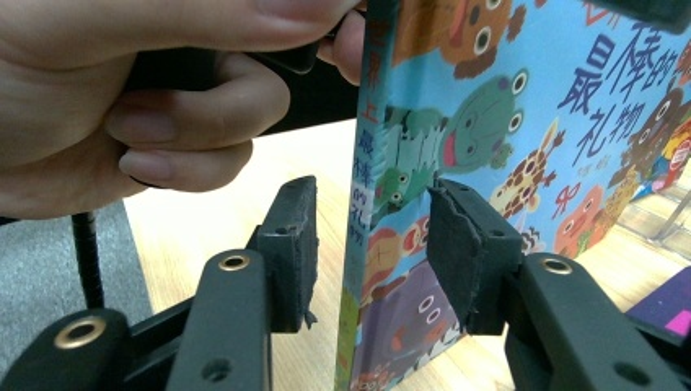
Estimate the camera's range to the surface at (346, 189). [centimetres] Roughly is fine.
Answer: About 33 cm.
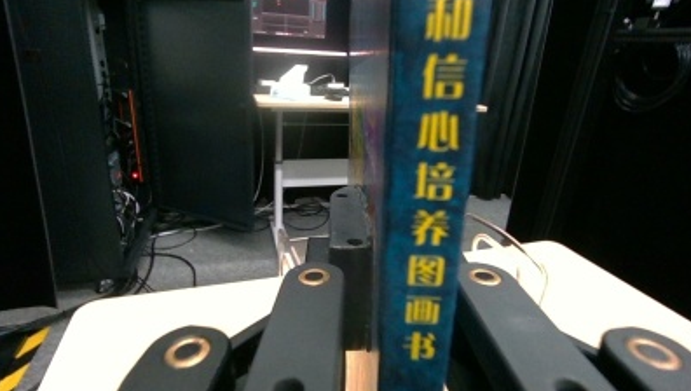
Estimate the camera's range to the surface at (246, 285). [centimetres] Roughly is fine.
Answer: About 54 cm.
